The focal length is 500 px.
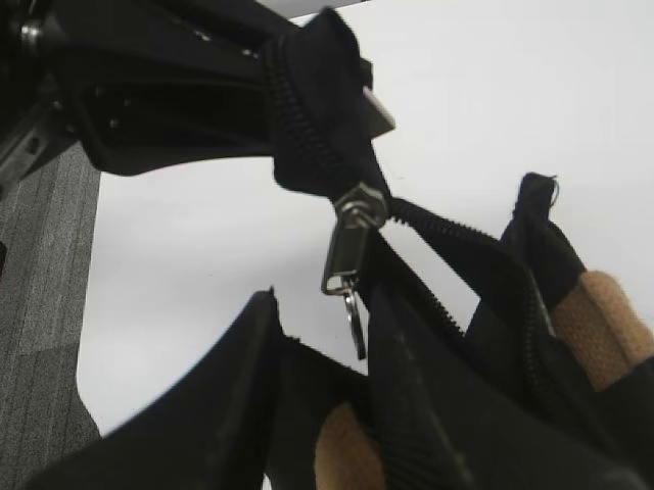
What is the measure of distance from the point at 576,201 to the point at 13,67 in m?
0.325

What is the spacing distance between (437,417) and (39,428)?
1330 millimetres

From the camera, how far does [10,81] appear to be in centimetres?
11.6

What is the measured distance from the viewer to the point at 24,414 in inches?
45.75

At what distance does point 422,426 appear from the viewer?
7.0cm

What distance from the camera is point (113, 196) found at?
17.09 inches

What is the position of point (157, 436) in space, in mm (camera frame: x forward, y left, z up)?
(65, 22, -27)

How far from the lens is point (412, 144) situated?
398 millimetres

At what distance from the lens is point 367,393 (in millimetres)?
121

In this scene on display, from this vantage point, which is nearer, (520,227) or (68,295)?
(520,227)

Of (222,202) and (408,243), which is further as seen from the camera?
(222,202)

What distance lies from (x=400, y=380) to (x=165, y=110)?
0.310ft

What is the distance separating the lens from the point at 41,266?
4.657 feet

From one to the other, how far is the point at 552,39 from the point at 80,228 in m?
1.403

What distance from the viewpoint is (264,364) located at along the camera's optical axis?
0.317 ft

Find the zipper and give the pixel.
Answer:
(352, 236)

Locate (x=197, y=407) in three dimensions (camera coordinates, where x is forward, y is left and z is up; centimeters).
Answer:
(7.3, 1.9, -2.6)

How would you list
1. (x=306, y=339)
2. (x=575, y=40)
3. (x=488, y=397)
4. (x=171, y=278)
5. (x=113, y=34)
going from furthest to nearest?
1. (x=575, y=40)
2. (x=171, y=278)
3. (x=306, y=339)
4. (x=113, y=34)
5. (x=488, y=397)
